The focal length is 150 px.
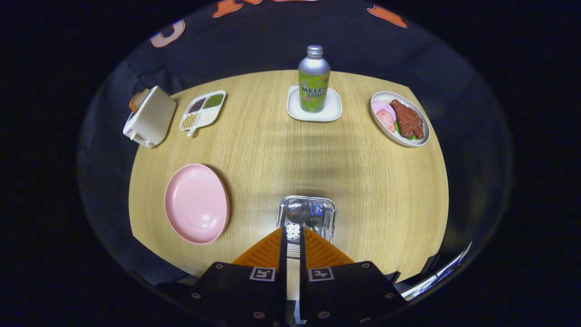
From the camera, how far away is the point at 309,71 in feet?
0.658

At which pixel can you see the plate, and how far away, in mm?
(196,202), 284 mm

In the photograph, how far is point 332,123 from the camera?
1.068ft

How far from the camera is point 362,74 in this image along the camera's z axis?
1.423 feet

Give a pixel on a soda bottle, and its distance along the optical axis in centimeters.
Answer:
(313, 79), 21.8 centimeters

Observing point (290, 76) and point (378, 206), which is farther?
point (290, 76)

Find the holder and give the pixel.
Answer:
(307, 217)

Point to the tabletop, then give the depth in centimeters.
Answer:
(345, 168), 29.0 centimeters

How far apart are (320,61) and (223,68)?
21.47 inches

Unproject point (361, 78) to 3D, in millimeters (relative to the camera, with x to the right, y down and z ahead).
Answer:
(229, -353, 375)

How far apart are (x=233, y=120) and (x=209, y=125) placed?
3.06 inches

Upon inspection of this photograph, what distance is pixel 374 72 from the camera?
0.408 m

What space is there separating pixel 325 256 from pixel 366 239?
8.39 inches

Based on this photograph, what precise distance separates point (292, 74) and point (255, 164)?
37.2cm

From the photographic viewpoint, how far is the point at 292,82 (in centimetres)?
38.7

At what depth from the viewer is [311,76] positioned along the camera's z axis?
8.24 inches

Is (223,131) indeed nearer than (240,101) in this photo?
Yes

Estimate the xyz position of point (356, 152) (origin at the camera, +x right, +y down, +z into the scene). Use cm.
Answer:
(13.4, -4.1, 29.8)

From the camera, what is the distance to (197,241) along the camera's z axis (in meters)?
0.240

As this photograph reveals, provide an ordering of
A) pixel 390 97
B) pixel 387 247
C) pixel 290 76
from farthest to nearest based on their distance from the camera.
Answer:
pixel 290 76, pixel 390 97, pixel 387 247

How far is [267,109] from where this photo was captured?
356 mm
